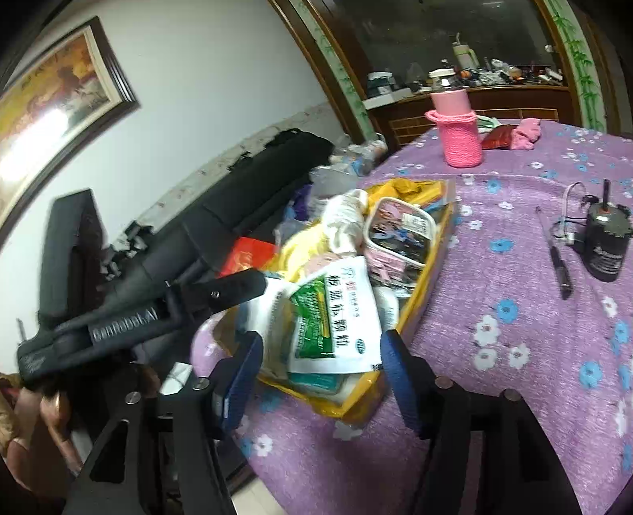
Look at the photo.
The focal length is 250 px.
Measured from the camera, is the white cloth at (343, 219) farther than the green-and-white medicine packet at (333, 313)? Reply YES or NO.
YES

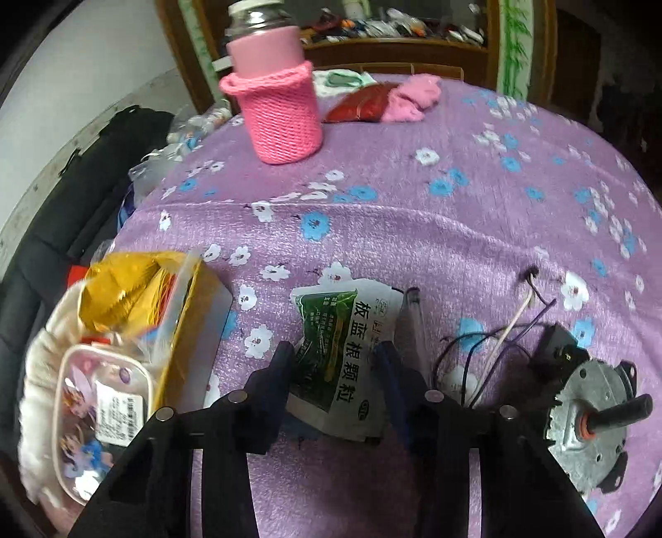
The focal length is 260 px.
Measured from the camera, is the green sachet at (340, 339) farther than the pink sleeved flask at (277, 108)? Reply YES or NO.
NO

